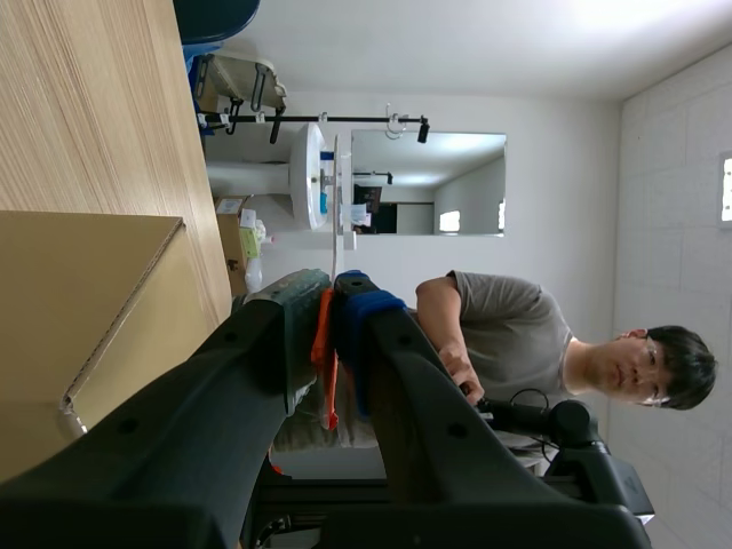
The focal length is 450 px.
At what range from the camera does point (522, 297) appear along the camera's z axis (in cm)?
100.8

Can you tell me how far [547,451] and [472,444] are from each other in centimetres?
104.4

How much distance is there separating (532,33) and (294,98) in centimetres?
123.5

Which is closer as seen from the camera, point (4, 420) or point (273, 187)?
point (4, 420)

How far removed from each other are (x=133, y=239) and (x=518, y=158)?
8.489 feet

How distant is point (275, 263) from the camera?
2.416 metres

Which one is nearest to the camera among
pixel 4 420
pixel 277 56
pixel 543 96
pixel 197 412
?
pixel 197 412

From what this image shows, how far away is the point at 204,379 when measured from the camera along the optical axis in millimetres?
70

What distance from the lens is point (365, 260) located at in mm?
2559

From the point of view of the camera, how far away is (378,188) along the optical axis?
8.767 feet

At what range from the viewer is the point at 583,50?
1920 millimetres

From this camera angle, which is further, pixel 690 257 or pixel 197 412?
pixel 690 257

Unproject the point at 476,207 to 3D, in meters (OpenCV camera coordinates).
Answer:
(0.615, -0.382, 2.663)

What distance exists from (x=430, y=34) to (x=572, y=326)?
1796mm

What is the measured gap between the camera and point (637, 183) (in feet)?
7.788

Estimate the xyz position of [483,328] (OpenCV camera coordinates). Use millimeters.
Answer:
(256, 133, 1040)

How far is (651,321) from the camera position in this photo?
7.536 ft

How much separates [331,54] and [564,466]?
5.961ft

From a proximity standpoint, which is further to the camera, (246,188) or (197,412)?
(246,188)

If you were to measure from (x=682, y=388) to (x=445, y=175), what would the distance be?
1.987 metres

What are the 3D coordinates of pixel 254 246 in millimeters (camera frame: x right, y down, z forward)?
(-562, -120, 2123)

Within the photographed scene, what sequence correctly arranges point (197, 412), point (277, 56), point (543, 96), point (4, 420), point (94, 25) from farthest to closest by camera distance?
point (543, 96)
point (277, 56)
point (94, 25)
point (4, 420)
point (197, 412)

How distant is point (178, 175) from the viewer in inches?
17.83
